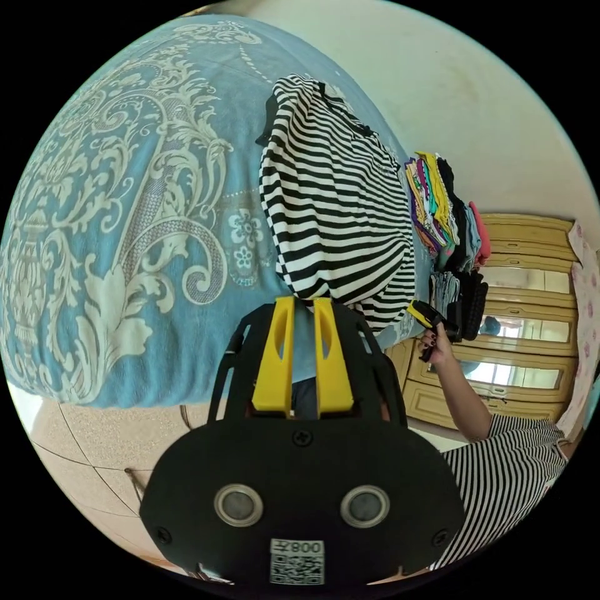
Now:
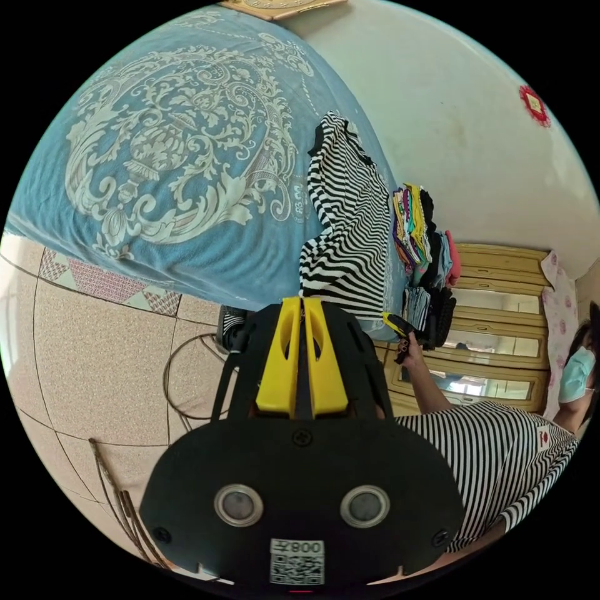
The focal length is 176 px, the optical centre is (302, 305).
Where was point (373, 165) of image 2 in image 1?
[374, 135]
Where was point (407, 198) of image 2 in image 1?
[422, 170]
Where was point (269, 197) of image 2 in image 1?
[177, 271]
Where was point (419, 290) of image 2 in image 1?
[447, 276]
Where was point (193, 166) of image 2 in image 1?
[54, 296]
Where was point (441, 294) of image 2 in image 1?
[472, 279]
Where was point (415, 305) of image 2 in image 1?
[444, 293]
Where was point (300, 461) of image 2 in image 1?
on the gripper
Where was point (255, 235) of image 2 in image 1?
[166, 360]
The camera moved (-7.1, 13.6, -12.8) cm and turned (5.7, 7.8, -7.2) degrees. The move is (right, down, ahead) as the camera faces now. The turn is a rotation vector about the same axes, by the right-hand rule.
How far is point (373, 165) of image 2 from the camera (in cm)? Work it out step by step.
In image 1: (374, 135)
Lens distortion: too large to triangulate
Depth ≈ 58.3 cm
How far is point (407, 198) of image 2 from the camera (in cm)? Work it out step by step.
In image 1: (422, 170)
Lens distortion: too large to triangulate
Depth ≈ 84.3 cm
